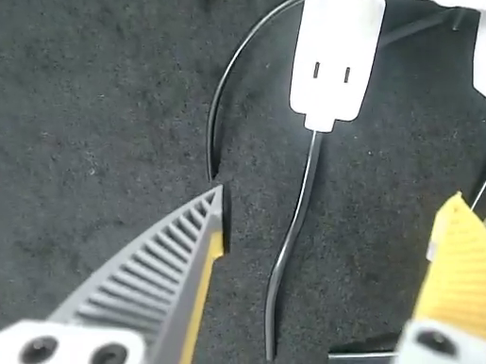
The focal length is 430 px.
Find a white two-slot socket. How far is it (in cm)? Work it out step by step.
Pixel: (341, 22)
Endpoints: (297, 43), (373, 60)
Apparent size = sqrt((373 - 297)^2 + (60 - 43)^2) = 78 px
Actual size: about 3.0 cm
Distance from the camera = focal length * actual size / apparent size = 430 * 3.0 / 78 = 16.5 cm
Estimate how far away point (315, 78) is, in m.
0.170
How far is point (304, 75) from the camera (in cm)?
17.0
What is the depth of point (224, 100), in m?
0.198
